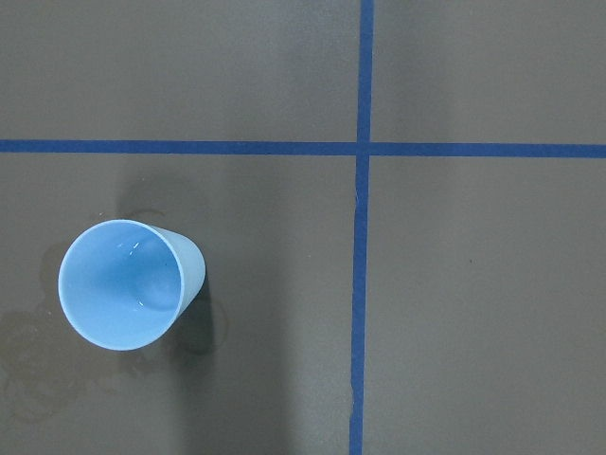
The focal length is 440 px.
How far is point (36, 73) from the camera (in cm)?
34.2
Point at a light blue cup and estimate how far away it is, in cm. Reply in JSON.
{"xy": [131, 275], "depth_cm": 33.1}
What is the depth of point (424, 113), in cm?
32.8
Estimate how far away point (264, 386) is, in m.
0.339
